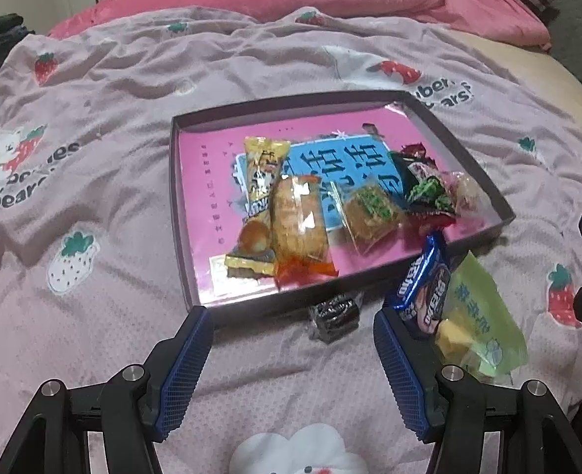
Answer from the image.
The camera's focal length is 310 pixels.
The depth of the dark green packet at pixel column 426, row 191 is 9.0 inches.
The estimated distance from the dark green packet at pixel column 426, row 191 to the pale green packet at pixel column 483, row 320 is 4.5 inches.
The photo places the blue biscuit packet at pixel column 422, row 290 at a depth of 7.5 inches.
The yellow packet at pixel column 261, row 176 has a depth from the camera of 9.3 inches.
Between the orange-ended pastry packet at pixel column 300, row 226 and the yellow packet at pixel column 261, row 176, the distance is 2.0 inches.
Along the camera's viewing axis, the green label at pixel column 372, row 211 is 9.2 inches out.
The shallow dark box at pixel column 406, row 176 lies at roughly 9.9 inches from the camera.
